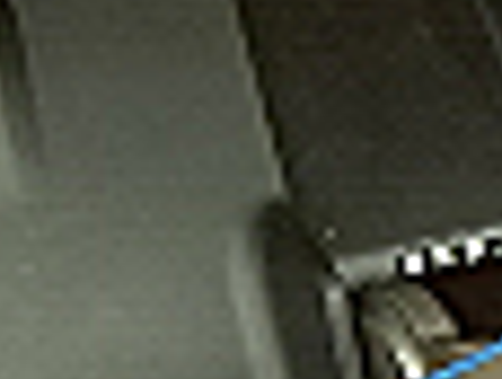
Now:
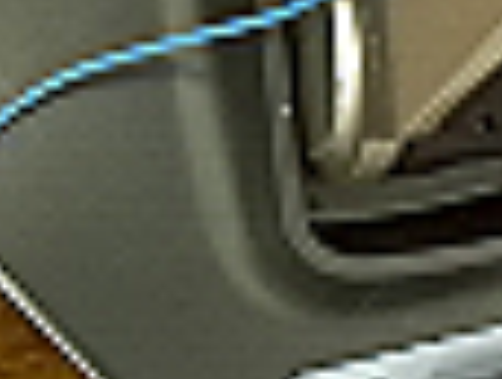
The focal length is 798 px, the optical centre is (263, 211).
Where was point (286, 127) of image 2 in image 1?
out of view
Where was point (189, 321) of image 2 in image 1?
out of view
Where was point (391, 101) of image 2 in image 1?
out of view
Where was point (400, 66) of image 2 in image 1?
out of view
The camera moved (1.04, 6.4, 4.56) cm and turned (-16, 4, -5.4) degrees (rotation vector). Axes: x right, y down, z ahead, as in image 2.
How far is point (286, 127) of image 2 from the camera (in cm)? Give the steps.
In image 1: out of view, so can't triangulate
Depth by eye ≈ 34.8 cm
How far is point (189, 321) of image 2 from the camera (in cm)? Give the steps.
In image 1: out of view, so can't triangulate
Depth by eye ≈ 37.8 cm
